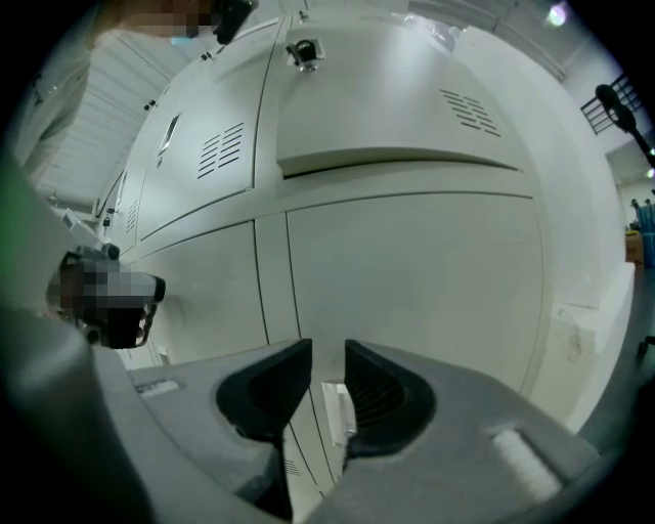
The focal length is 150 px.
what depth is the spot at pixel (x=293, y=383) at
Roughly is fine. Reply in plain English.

The distance from the camera to the spot at pixel (x=293, y=383) is 87 millimeters.

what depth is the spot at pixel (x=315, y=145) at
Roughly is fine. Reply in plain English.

The distance from the camera to the spot at pixel (x=315, y=145) is 100 millimeters.

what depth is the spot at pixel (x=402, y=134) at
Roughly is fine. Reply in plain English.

The distance from the camera to the spot at pixel (x=402, y=134) is 95 millimeters.

